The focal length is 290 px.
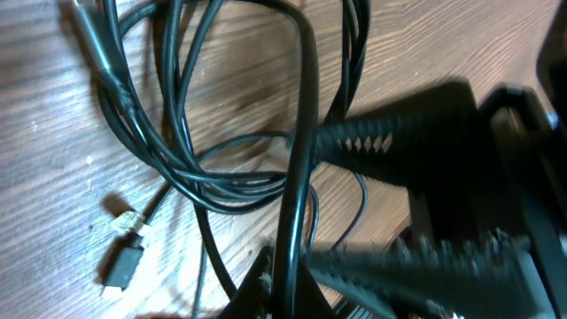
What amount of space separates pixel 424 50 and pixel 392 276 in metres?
0.26

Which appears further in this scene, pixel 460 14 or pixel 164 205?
pixel 460 14

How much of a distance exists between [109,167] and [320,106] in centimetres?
13.9

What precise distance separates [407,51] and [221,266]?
9.48 inches

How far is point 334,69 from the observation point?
20.6 centimetres

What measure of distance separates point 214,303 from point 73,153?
139mm

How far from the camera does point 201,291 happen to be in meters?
0.19

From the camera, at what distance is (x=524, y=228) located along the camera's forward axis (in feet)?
0.30

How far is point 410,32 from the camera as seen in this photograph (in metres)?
0.26

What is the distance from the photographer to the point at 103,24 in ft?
0.35

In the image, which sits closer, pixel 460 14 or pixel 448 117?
pixel 448 117

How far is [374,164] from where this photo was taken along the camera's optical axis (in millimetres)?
147

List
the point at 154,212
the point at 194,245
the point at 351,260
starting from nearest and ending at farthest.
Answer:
the point at 351,260
the point at 154,212
the point at 194,245

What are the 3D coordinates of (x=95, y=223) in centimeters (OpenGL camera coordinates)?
(-8.9, -3.0, -13.4)

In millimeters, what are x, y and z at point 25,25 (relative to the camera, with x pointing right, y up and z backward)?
(-89, 46, -98)

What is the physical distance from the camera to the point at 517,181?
9.8 cm

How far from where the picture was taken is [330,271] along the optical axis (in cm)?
10.0

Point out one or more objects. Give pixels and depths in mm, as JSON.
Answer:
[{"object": "loose black plug", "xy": [119, 264], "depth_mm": 144}]
